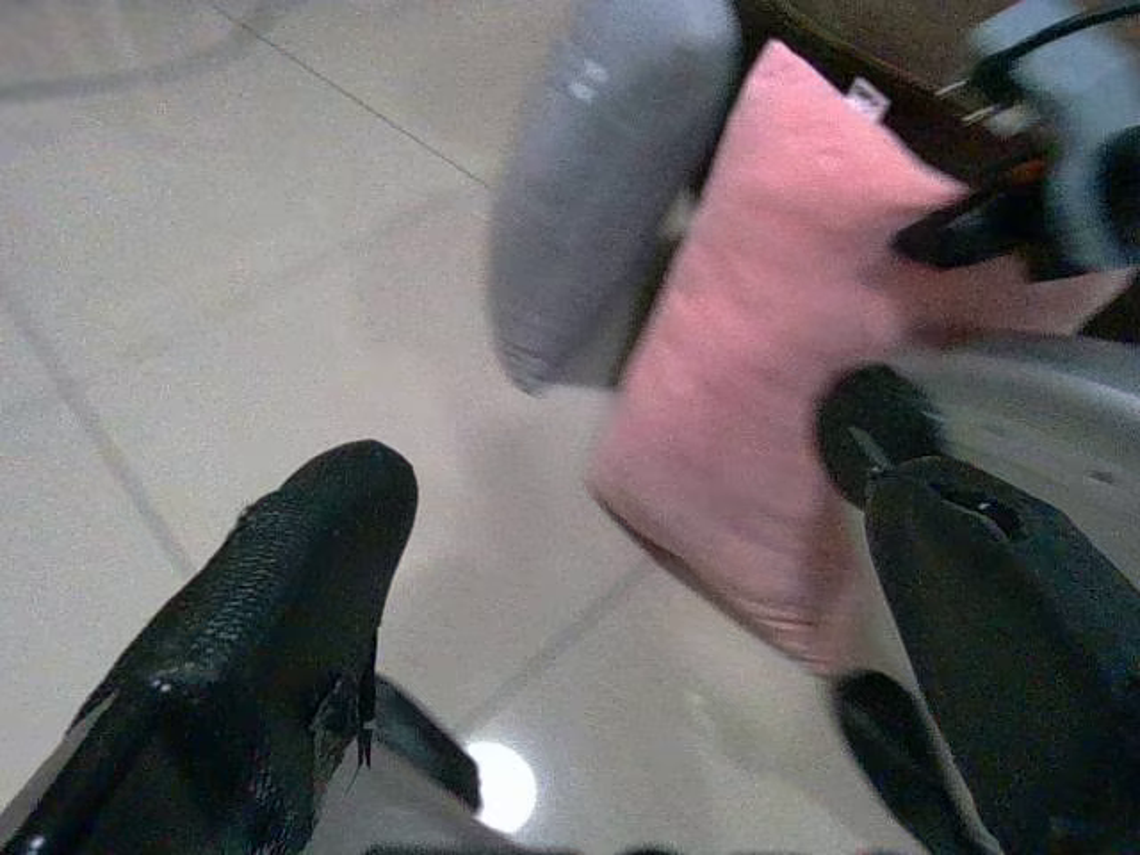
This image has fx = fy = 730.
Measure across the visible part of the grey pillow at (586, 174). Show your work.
Real size ≈ 14.6 cm
Opposite edges: (517, 140), (666, 215)
Size in the image = sqrt((666 - 517)^2 + (215 - 140)^2) = 167 px
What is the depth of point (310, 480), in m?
0.082
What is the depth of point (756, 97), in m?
0.520
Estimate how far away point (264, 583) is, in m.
0.065
